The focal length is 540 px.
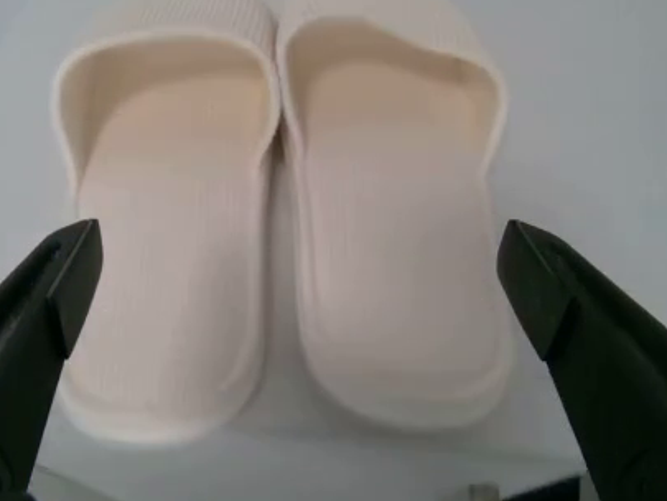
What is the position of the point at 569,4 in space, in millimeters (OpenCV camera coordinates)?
(140, -149, 346)

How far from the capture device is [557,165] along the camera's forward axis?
0.277m

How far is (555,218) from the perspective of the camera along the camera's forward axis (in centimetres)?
25.6

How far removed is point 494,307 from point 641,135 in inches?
5.47

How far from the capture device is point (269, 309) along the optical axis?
0.713 ft

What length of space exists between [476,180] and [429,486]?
13.6 centimetres

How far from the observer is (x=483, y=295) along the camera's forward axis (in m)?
0.228

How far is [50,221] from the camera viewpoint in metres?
0.238

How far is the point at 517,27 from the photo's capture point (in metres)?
0.334

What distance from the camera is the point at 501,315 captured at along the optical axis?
223 mm

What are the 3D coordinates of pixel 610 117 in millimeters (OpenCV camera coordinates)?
(142, -69, 300)

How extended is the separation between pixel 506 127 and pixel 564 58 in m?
0.074

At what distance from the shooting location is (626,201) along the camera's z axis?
0.872ft

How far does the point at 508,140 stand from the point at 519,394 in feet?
0.444

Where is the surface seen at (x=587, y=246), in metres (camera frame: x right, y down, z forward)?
(0.108, -0.002, 0.248)

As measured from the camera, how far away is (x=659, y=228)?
0.845 ft
